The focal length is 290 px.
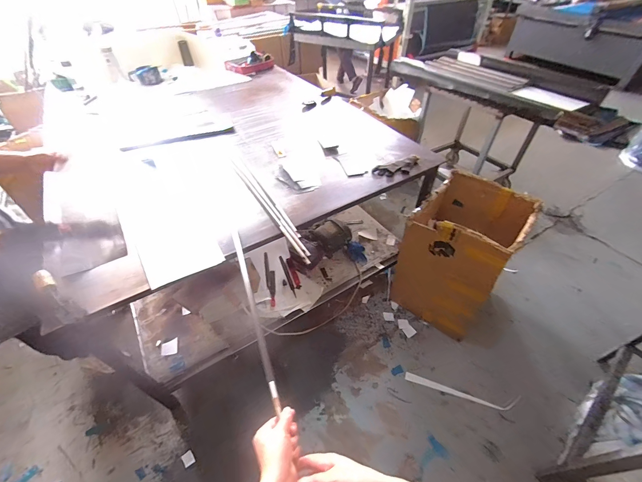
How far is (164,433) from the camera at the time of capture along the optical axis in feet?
3.944

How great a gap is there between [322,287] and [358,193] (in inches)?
23.85

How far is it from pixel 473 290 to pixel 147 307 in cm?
155.0

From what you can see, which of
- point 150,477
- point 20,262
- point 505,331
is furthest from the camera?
point 505,331

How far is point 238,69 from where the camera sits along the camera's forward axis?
6.960 feet

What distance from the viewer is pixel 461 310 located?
144.0 centimetres

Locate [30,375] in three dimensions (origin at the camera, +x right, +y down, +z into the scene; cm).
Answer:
(-136.1, 63.1, 135.5)

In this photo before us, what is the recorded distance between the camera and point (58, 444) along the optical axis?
3.902 feet

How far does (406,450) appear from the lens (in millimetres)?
1190

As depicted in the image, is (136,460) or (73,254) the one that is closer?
(73,254)

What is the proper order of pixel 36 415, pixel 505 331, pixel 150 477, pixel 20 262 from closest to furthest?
pixel 20 262 < pixel 150 477 < pixel 36 415 < pixel 505 331

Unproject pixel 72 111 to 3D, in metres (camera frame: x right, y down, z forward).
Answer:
(-1.490, -0.773, 1.733)

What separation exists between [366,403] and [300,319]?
49.8 centimetres

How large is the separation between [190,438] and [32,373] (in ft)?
2.751

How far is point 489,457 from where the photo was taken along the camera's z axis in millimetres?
1175

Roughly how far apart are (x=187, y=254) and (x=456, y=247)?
3.425ft

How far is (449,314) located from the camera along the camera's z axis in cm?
151.9

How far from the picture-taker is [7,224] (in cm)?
91.4

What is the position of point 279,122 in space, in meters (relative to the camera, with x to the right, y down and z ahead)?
(-0.218, -0.619, 1.518)

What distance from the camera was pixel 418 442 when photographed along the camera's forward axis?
47.62 inches

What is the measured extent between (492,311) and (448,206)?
0.638 m

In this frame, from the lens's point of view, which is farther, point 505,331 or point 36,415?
point 505,331
